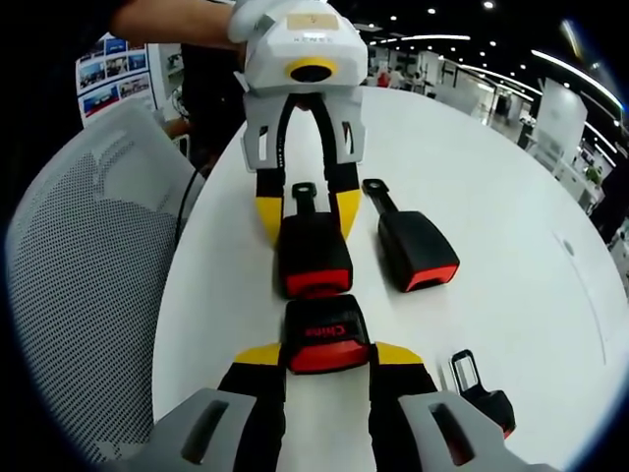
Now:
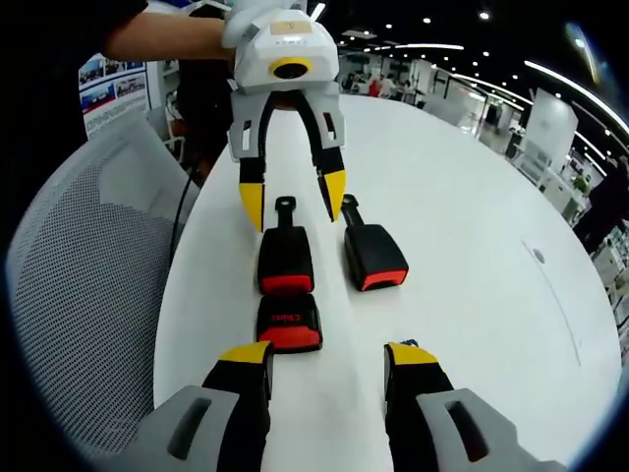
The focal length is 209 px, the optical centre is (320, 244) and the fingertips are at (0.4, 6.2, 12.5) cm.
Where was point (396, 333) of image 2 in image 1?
[447, 341]
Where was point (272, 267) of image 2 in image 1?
[297, 263]
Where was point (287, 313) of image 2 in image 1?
[326, 325]
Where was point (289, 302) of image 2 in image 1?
[325, 308]
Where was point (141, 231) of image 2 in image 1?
[139, 226]
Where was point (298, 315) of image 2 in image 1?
[341, 326]
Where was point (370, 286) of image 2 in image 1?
[414, 286]
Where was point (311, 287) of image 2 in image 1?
[348, 285]
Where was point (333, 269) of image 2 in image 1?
[366, 265]
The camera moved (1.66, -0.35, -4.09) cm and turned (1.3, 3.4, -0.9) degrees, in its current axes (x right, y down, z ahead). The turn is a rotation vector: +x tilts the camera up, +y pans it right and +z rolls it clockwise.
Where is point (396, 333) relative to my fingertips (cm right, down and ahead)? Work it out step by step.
Same point in image 1: (447, 341)
Lens distortion: too large to triangulate
Estimated depth ≈ 17.0 cm
Right of the camera ≈ 7.0 cm
Down from the camera ≈ 8.2 cm
From the fingertips = (right, down, depth) - fingertips = (7.0, 8.2, 17.0) - (0.4, 6.2, 12.5) = (6.6, 2.0, 4.5) cm
Would closing now pinch that exact spot? no
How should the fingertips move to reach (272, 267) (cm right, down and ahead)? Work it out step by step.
Same point in image 1: (297, 263)
Lens distortion: too large to triangulate
Estimated depth ≈ 17.6 cm
Right of the camera = (x - centre x) * depth / focal length = (272 - 320) * 17.6 / 209 = -4.0 cm
Down from the camera = (y - centre y) * depth / focal length = (267 - 244) * 17.6 / 209 = 1.9 cm
From the fingertips = (right, down, depth) - fingertips = (-4.0, 1.9, 17.6) - (0.4, 6.2, 12.5) = (-4.4, -4.3, 5.1) cm
Would closing now pinch that exact spot? no
